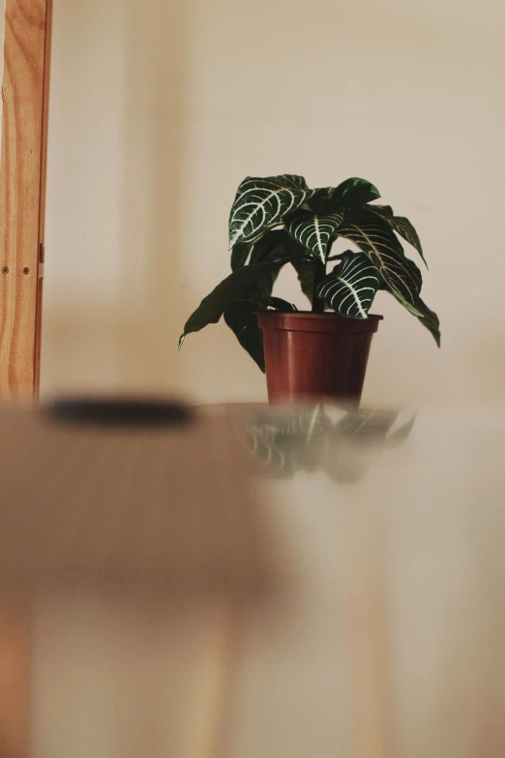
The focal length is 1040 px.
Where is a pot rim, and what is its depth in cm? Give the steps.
Pixel: (315, 315)
Endpoints: (254, 312), (383, 318)
Size in pixels = √((383 − 254)² + (318 − 312)²) = 129 px
True size ≈ 12.4 cm
Distance = focal length × true size / size in pixels = 1040 × 12.4 / 129 = 100.0 cm
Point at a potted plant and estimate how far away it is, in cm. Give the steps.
Pixel: (322, 281)
Endpoints: (289, 399), (330, 188)
Size in pixels = √((330 − 289)² + (399 − 188)²) = 215 px
True size ≈ 21.0 cm
Distance = focal length × true size / size in pixels = 1040 × 21.0 / 215 = 101.6 cm
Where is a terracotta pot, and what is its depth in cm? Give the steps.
Pixel: (315, 355)
Endpoints: (265, 355), (368, 354)
Size in pixels = √((368 − 265)² + (355 − 354)²) = 103 px
True size ≈ 10.0 cm
Distance = focal length × true size / size in pixels = 1040 × 10.0 / 103 = 101.0 cm
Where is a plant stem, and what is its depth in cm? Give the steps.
Pixel: (316, 283)
Endpoints: (317, 313), (318, 259)
Size in pixels = √((318 − 317)² + (313 − 259)²) = 54 px
True size ≈ 5.5 cm
Distance = focal length × true size / size in pixels = 1040 × 5.5 / 54 = 105.9 cm
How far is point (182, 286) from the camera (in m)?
1.40
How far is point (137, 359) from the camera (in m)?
1.40
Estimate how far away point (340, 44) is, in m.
1.41
